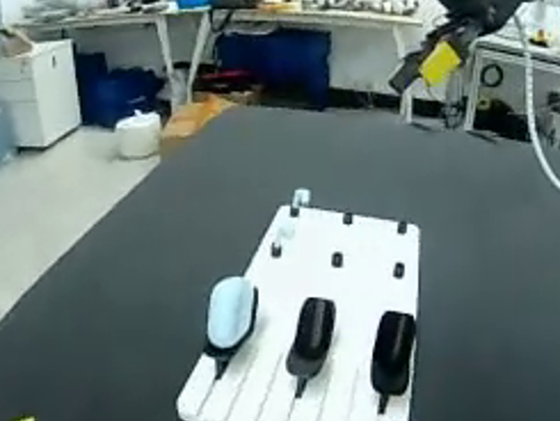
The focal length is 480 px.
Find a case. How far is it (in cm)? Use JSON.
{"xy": [232, 312], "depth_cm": 33.1}
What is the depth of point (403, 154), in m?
0.68
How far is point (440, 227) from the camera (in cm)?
51.0
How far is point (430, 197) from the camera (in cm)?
56.6
